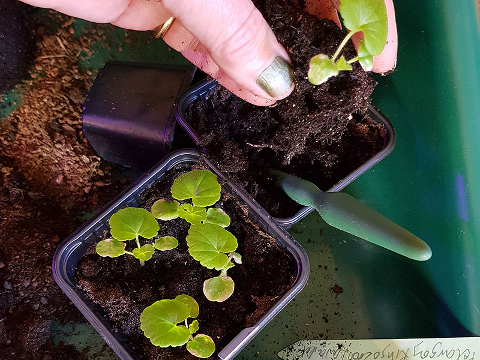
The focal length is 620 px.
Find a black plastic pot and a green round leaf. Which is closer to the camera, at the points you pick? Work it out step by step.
Black plastic pot: pixel (339, 186), depth ≈ 28.8 cm
Green round leaf: pixel (210, 245), depth ≈ 25.5 cm
Comparison: 25.5 < 28.8
Closer: green round leaf
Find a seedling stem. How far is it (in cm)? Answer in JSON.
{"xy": [342, 45], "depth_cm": 23.7}
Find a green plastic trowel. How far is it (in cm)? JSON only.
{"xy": [354, 218], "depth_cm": 23.2}
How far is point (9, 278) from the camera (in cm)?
31.9
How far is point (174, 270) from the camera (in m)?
0.285
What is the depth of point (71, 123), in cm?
34.6
